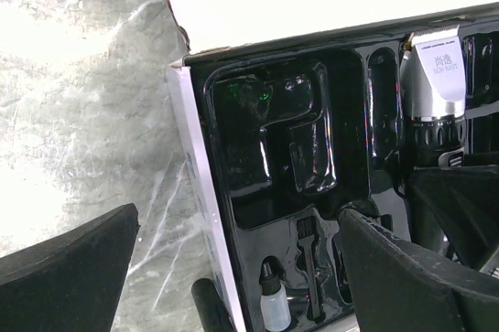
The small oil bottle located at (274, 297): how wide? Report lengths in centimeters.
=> ~1.7 centimeters
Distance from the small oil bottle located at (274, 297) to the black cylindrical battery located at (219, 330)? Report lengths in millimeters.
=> ~43 millimeters
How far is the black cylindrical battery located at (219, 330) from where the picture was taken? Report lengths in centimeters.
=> ~22.0 centimeters
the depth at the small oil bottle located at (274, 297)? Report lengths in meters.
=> ~0.240 meters
